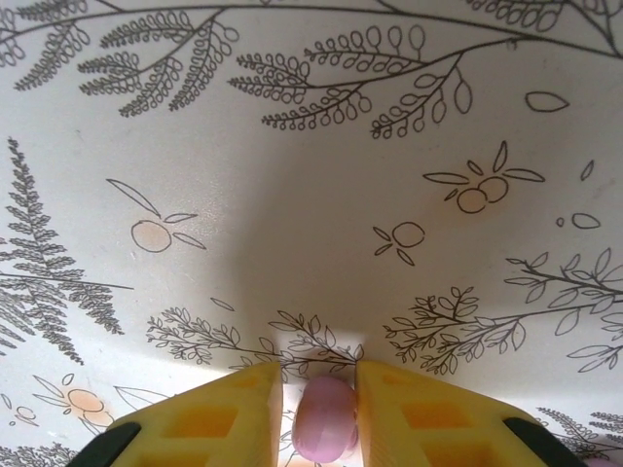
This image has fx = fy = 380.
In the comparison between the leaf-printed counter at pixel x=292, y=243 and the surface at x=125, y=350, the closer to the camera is the leaf-printed counter at pixel x=292, y=243.
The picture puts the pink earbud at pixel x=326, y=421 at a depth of 8.8 cm.
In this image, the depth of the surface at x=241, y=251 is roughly 7.8 cm.
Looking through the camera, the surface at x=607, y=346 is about 8.0 cm away.
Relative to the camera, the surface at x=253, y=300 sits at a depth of 8.4 cm.
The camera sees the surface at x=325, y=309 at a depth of 8.3 cm.
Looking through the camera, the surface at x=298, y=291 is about 8.2 cm away.
